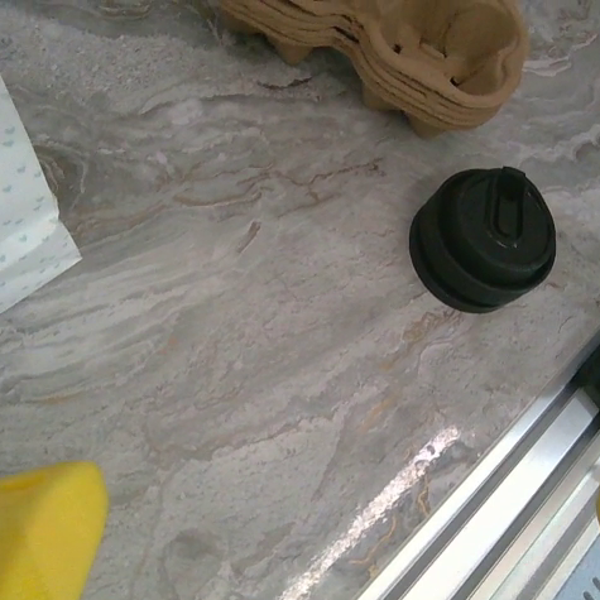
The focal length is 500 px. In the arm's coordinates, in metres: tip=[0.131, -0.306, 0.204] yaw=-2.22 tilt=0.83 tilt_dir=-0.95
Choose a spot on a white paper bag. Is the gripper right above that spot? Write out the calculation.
White paper bag: at (3, 243)
Going straight down, the gripper lands at: (244, 481)
Gap right in the image ≈ -0.112 m
Gap up in the image ≈ 0.093 m
Image right, in the arm's axes = (cos(yaw), sin(yaw)) = (cos(-2.22), sin(-2.22)) = (-0.605, -0.797)
Image up, in the arm's axes = (-sin(yaw), cos(yaw)) = (0.797, -0.605)
Move = gap right · image right + gap up · image up = -0.112 · (-0.605, -0.797) + 0.093 · (0.797, -0.605) = (0.142, 0.033) m
New position = tip + move = (0.131, -0.306) + (0.142, 0.033) = (0.273, -0.273) m
Distance to move = √(0.142² + 0.033²) = 0.146 m
Lined up (within 0.02 m)? 0.146 ≥ 0.02, so no
